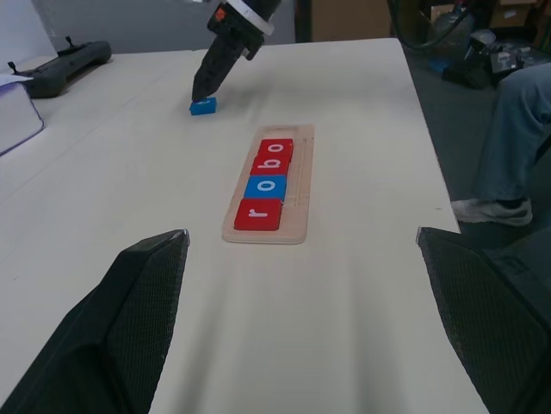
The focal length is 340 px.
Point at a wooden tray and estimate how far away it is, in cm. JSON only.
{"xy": [294, 224], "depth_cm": 24.9}
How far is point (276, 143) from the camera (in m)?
0.34
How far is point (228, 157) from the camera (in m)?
0.34
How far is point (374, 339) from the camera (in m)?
0.18
